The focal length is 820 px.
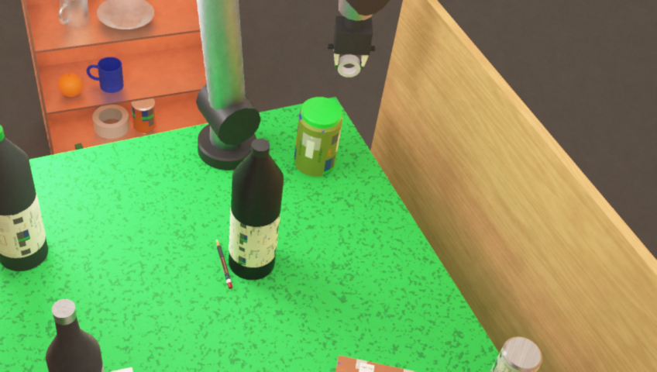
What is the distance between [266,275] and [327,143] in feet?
0.987

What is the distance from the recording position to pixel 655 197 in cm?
277.6

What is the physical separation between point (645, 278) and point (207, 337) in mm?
734

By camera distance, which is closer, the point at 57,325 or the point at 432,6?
the point at 57,325

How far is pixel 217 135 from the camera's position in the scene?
1.631 metres

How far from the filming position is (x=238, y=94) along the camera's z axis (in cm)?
159.2

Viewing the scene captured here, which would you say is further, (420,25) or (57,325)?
(420,25)

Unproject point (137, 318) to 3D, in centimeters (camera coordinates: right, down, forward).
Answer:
(-33.7, 23.3, 143.8)

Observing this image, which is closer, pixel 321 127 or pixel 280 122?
pixel 321 127

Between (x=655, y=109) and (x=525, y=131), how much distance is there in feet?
6.088

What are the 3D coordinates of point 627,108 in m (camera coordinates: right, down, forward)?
(1.132, -0.291, 3.085)

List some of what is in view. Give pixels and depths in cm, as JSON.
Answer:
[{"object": "pencil", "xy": [224, 266], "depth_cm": 152.7}]

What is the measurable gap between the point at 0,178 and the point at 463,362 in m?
0.845

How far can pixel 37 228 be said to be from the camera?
1433 millimetres

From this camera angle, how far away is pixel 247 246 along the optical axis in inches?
57.10

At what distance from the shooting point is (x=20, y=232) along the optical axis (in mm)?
1403

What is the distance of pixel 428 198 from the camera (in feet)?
6.199

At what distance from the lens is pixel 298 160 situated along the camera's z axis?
1702 mm
